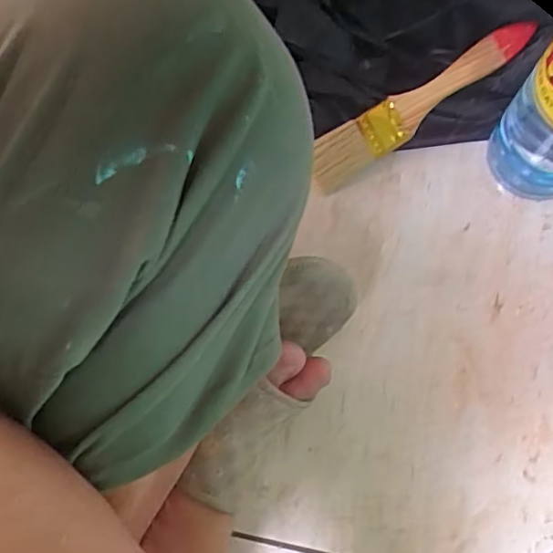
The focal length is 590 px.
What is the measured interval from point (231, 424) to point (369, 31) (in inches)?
12.25

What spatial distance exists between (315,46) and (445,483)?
31.9cm

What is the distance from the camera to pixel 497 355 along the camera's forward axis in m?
0.393

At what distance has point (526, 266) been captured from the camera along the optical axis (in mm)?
406

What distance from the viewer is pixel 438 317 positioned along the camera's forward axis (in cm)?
40.3

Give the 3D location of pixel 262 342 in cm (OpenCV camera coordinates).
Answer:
(-0.6, 2.7, 24.0)

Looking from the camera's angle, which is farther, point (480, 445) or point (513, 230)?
point (513, 230)

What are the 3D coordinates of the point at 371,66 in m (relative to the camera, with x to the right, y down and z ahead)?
(0.071, -0.156, 0.438)

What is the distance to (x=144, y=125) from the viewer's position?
0.172 m

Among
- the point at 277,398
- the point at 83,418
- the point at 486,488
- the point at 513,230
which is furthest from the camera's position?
the point at 513,230

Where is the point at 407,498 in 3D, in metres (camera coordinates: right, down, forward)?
(0.082, 0.140, 0.372)

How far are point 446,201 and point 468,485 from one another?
0.638 ft

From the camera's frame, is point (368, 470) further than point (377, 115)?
No

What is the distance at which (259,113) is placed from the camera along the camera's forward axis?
0.612ft

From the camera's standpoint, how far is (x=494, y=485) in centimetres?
37.2

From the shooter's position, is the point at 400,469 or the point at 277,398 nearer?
the point at 277,398

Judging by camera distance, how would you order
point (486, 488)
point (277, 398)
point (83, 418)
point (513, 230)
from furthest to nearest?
point (513, 230) → point (486, 488) → point (277, 398) → point (83, 418)

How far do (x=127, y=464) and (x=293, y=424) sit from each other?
17.7 centimetres

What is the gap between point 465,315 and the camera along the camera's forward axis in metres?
0.402

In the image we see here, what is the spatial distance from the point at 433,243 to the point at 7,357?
0.306 metres

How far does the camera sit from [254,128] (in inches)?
7.32

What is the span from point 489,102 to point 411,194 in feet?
0.286

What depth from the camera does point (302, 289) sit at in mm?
308
